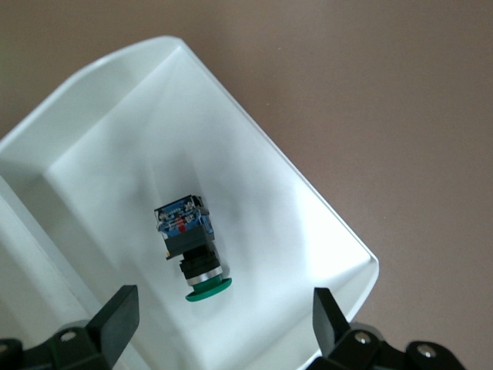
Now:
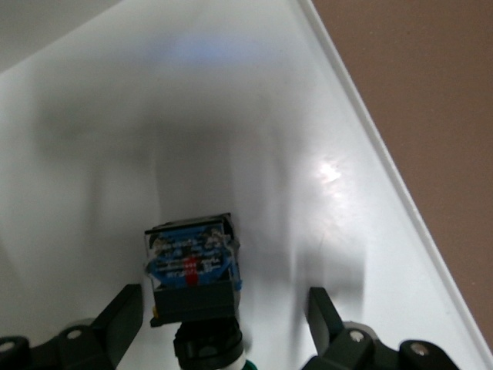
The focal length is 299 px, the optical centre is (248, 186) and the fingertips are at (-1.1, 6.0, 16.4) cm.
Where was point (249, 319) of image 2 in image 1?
[224, 253]
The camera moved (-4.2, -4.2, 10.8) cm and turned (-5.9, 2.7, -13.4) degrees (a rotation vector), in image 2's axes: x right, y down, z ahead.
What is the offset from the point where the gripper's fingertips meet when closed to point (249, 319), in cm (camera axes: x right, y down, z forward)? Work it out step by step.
Same point in image 1: (224, 253)
Lens distortion: small
Without the rotation = (224, 253) rotated by (5.9, -2.7, 13.4) degrees = (199, 213)
Disparity in y = 213 - 319 = -106 px
Pixels from centre = 213 - 186 = 27 px
Depth = (focal length * move down - pixels from centre * move ahead) / disparity = (299 * (-4.2) - 27 * 10.8) / (-106) = (-1255.8 - 291.6) / (-106) = -1547.4 / (-106) = 14.6 cm
Right of the camera = (x - centre x) * depth / focal length = (249 - 248) * 14.6 / 299 = 0.0 cm
Down from the camera = (y - centre y) * depth / focal length = (319 - 186) * 14.6 / 299 = 6.5 cm
From the fingertips = (right, down, depth) - fingertips = (0.0, 6.5, 14.6) - (-1.1, 6.0, 16.4) = (1.1, 0.5, -1.8) cm
Between the fingers? yes
